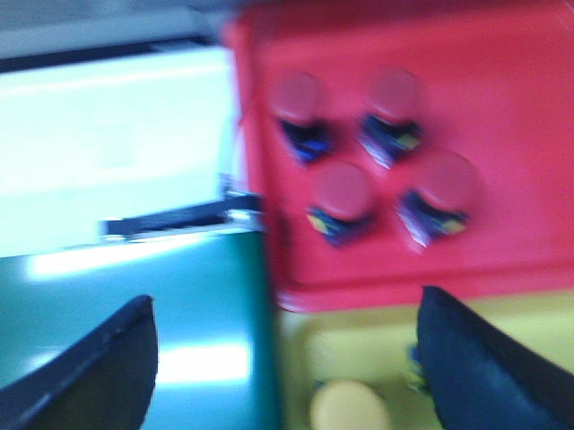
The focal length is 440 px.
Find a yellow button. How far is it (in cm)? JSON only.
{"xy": [343, 405], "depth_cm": 23.6}
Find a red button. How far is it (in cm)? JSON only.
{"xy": [343, 192], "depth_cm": 27.3}
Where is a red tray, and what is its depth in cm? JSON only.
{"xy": [493, 62], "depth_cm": 38.1}
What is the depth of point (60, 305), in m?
0.268
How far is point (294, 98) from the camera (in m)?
0.297
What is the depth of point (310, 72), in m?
0.390
